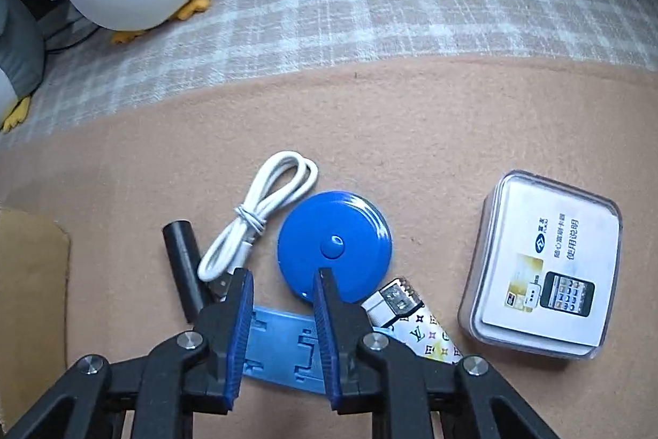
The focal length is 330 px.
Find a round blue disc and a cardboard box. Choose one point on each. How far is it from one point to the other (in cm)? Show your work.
Round blue disc: pixel (335, 231), depth ≈ 14.1 cm
Cardboard box: pixel (5, 259), depth ≈ 14.2 cm
Difference in the image plane ≈ 18.9 cm
Depth difference = 14.2 − 14.1 = 0.1 cm
Straight-line distance = √(difference in the image plane² + depth difference²) = √(18.9² + 0.1²) = 18.9 cm
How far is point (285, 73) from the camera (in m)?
0.188
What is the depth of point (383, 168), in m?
0.156
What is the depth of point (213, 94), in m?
0.201
